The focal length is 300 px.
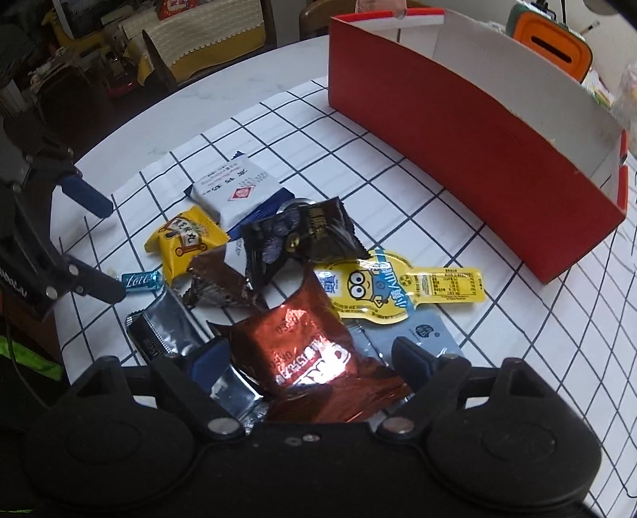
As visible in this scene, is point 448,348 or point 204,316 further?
point 204,316

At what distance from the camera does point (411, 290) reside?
0.187m

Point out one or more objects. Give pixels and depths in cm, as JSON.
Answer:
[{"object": "red box", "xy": [458, 132], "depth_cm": 18.3}, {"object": "copper-brown packet", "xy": [306, 346], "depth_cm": 12.9}, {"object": "yellow minion pouch", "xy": [394, 285], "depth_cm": 18.9}]

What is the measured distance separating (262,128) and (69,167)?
192 millimetres

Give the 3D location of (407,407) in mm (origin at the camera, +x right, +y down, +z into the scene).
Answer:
(23, 32, 63)

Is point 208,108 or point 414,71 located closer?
point 414,71

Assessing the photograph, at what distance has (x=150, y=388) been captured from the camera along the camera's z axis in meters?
0.077

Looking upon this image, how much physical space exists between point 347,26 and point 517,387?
0.270 metres

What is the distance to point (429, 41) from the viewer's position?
28.6 centimetres

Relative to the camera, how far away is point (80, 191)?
17.7cm

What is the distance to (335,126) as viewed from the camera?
276 mm

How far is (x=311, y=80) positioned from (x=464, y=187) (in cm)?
23.6

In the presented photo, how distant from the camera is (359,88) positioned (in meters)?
0.236

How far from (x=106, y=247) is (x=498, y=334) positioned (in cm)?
33.5

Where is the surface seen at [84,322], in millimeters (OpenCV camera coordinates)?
(-192, 43, 192)

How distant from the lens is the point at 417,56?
16.1cm

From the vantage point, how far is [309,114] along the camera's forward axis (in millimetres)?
285

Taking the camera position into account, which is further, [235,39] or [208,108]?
[235,39]
